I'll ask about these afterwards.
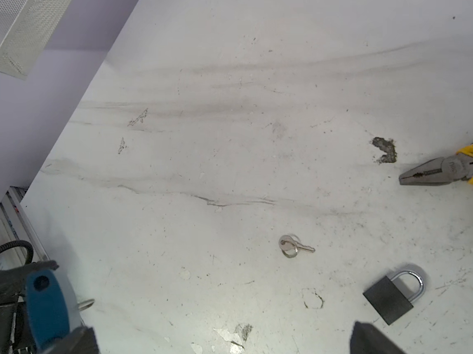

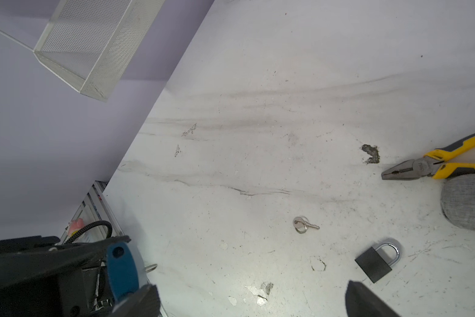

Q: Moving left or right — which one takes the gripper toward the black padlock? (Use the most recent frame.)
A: Right.
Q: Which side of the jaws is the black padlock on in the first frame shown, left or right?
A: Right.
